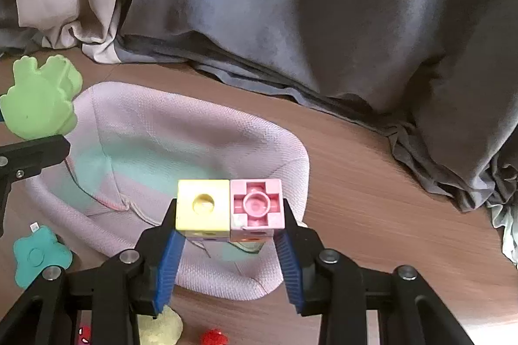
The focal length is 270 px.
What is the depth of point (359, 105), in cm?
40.6
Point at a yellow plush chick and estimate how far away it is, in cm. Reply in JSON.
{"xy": [160, 333], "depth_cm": 17.1}
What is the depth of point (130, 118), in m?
0.26
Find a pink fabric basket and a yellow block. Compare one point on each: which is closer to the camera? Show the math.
Pink fabric basket: at (136, 140), depth ≈ 27.2 cm
Yellow block: at (204, 199), depth ≈ 9.9 cm
Comparison: 9.9 < 27.2
Closer to the camera: yellow block
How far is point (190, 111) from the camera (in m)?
0.24
